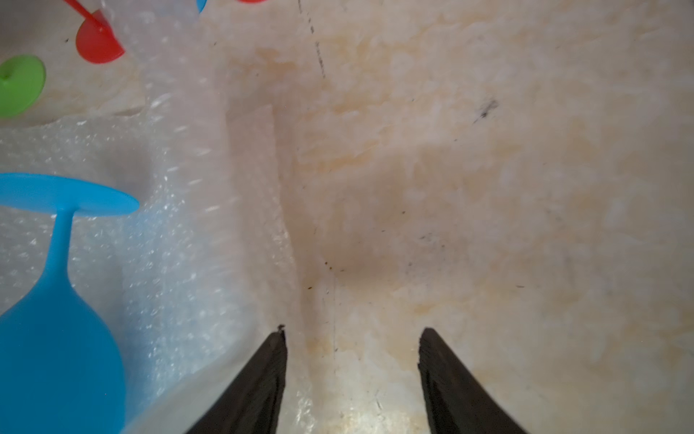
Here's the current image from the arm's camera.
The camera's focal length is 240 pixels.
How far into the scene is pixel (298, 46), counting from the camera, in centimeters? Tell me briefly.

Pixel (298, 46) sits about 25.5 centimeters away.

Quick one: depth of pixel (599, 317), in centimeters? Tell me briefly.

The camera is 17.8 centimeters from pixel (599, 317).

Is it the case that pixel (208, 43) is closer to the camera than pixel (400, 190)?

No.

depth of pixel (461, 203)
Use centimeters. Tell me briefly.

Estimated at 20.5 centimeters.

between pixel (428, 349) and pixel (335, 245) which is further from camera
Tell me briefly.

Pixel (335, 245) is deeper.

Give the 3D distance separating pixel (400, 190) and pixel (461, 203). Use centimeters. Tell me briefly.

Estimated: 5.2 centimeters.

